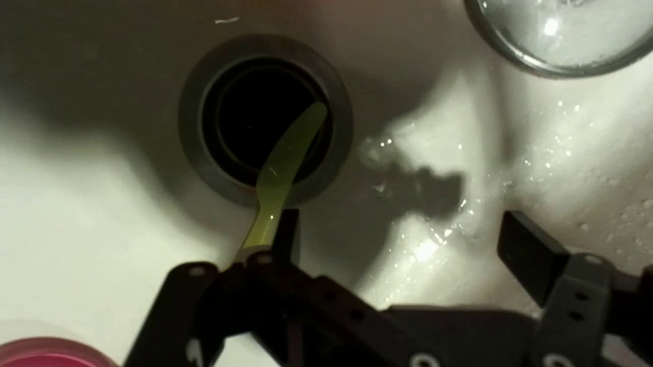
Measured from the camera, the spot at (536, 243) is 5.2 in away.
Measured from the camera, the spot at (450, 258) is 10.7 in away.
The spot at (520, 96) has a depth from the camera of 9.9 in.
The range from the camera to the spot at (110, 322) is 10.2 in.
